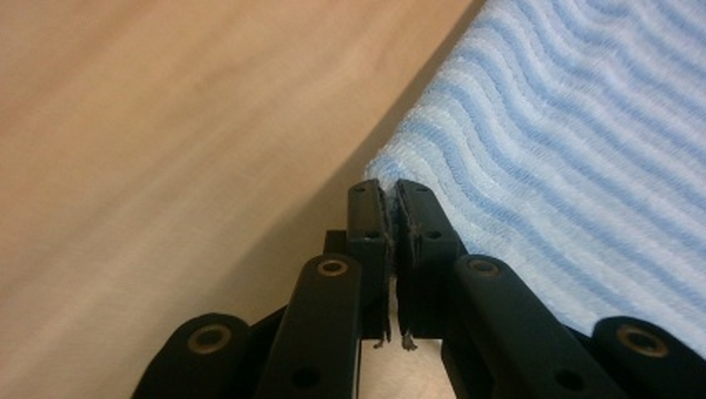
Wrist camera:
**How far away does the cloth near (568,140) sit from the point where this was shot in millimeters?**
144 millimeters

**Which would the camera see as farther away: the surface at (595,293) or the surface at (616,55)?**
the surface at (616,55)

**Depth of the surface at (170,170) from the viewer in millimeters?**
130 millimeters

**how about the surface at (19,310), is it farther than 50 millimeters from the camera**
yes

**depth of the surface at (169,261)
I need it in millimeters.**
123 millimeters

**The surface at (132,236) is how far from the camera in millimeters?**
123 millimeters

**I need to know: is the surface at (87,263) over 93 millimeters from the camera?**
yes

